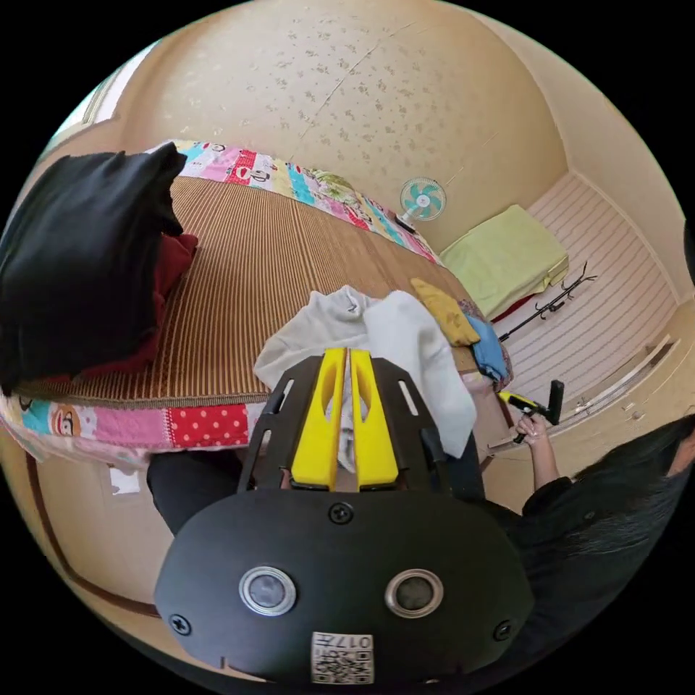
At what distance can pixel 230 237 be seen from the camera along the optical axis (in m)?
0.50

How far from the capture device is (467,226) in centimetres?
225.2

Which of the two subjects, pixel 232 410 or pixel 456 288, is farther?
pixel 456 288

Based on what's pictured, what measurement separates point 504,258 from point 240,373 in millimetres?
3045

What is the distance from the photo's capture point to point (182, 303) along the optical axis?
1.109ft

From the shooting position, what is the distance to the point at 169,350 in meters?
0.28

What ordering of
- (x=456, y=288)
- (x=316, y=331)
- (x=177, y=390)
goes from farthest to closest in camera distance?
(x=456, y=288) > (x=316, y=331) > (x=177, y=390)

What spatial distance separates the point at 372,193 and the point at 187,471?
238.1 centimetres

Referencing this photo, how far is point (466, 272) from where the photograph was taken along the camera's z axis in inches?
96.00

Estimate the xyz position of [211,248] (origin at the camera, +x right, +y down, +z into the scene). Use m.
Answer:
(-0.381, -0.291, 0.444)

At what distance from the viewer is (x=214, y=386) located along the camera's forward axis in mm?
300

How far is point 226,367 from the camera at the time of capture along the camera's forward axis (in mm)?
328

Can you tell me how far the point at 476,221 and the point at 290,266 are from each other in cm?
299.6

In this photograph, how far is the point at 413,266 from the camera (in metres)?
1.20

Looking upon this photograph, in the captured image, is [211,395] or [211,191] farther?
[211,191]

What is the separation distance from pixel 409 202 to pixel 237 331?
6.794ft

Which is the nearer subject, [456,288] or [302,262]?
[302,262]

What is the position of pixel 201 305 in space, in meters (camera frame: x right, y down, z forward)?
(-0.312, -0.104, 0.360)

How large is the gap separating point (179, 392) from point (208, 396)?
53 millimetres

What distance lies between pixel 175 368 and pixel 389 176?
7.545 ft

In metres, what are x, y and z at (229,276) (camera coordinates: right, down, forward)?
(-0.296, -0.192, 0.433)

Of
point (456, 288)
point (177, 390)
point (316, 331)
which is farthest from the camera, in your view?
point (456, 288)

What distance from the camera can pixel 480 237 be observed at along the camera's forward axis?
2.23 metres
